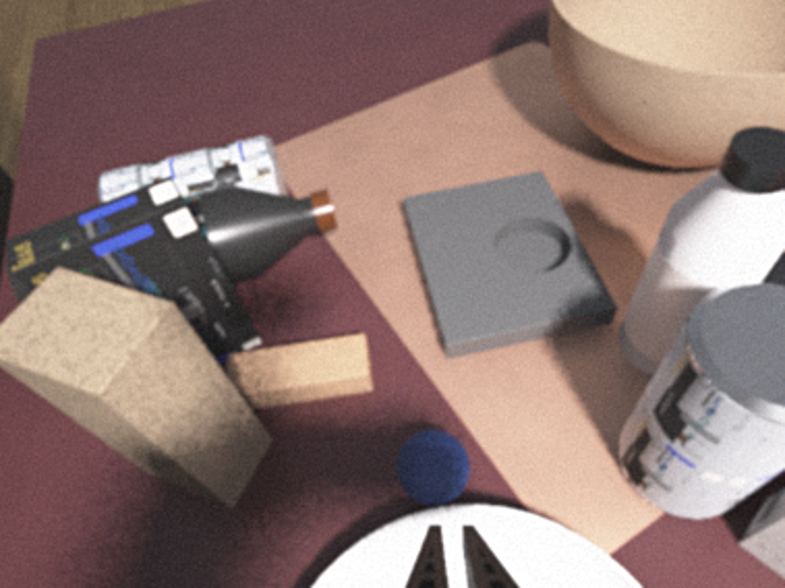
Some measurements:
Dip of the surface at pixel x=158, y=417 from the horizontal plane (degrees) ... 90 deg
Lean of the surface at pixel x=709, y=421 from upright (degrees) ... 0 deg
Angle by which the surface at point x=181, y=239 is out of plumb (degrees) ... 0 deg
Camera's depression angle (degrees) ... 51 deg
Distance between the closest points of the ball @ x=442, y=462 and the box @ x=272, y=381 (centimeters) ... 5.1cm
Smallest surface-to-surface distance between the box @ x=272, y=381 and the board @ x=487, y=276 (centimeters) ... 4.9cm
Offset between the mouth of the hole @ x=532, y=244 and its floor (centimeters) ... 1.5cm
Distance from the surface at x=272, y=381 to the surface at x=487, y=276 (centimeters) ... 15.9cm
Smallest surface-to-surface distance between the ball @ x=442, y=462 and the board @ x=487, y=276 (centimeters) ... 6.1cm
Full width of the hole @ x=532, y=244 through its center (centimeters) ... 5.5cm
